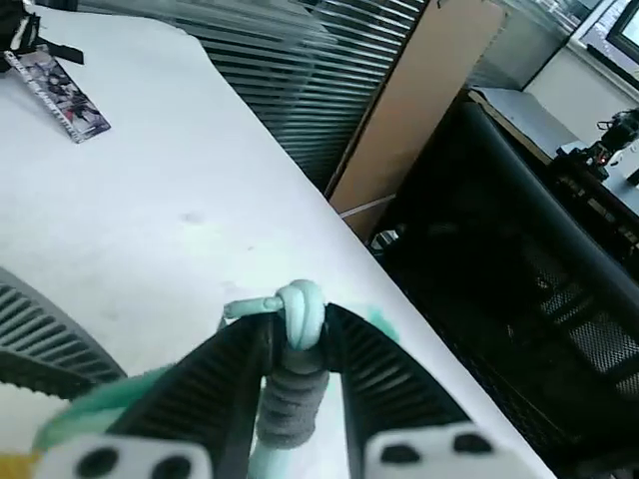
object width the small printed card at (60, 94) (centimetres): 4
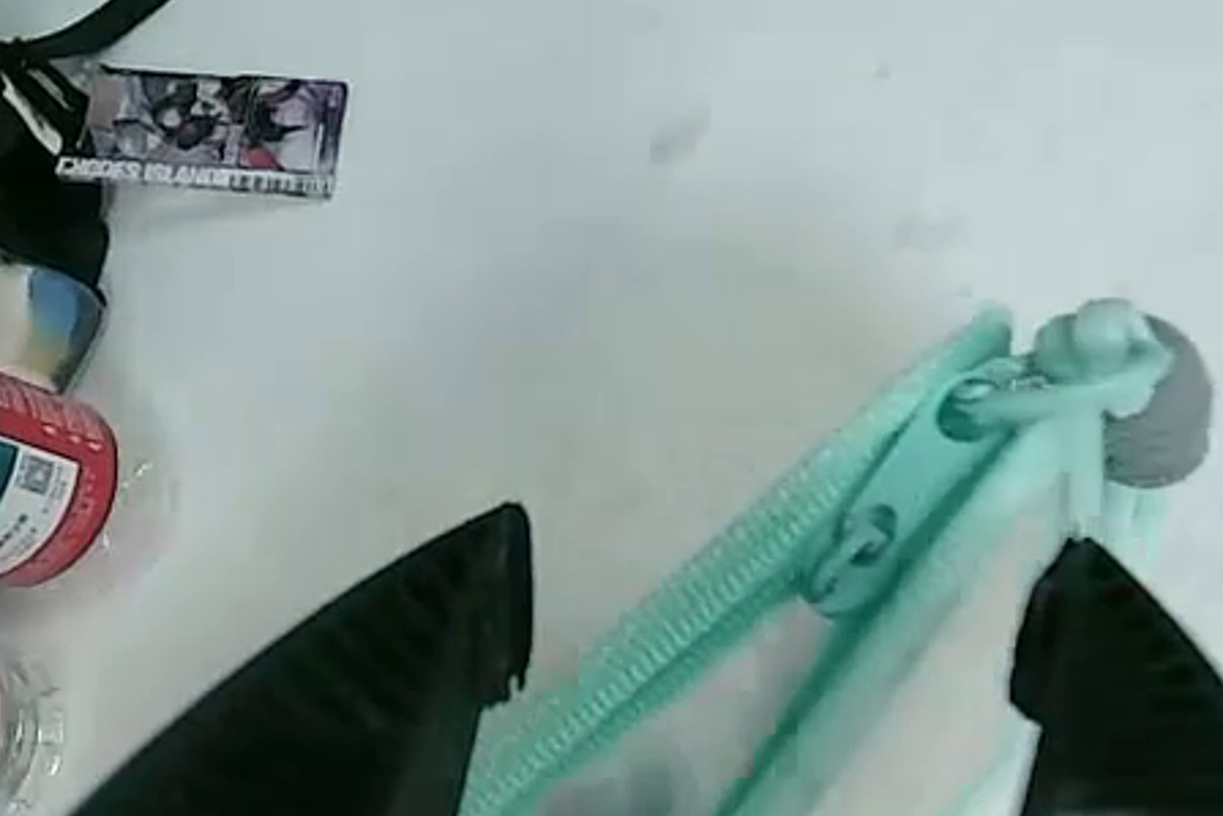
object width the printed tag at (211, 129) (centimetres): 5
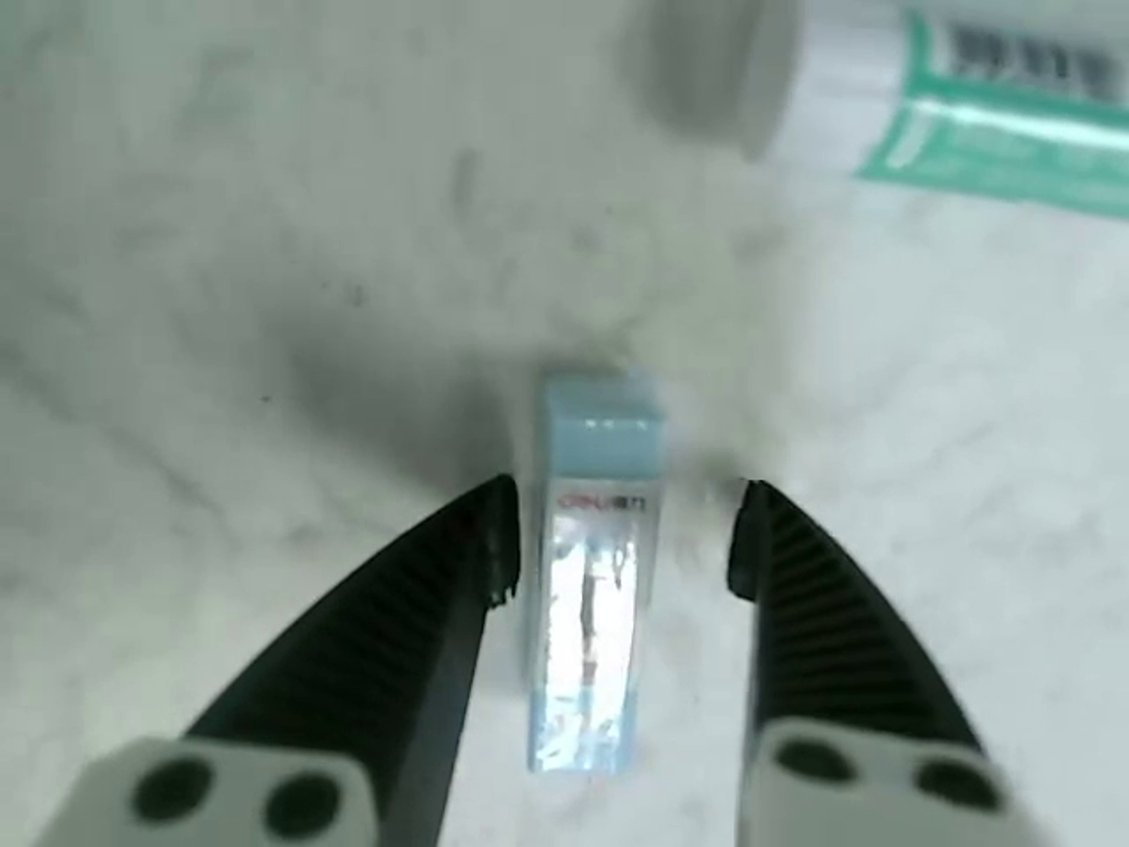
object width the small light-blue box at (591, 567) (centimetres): 2
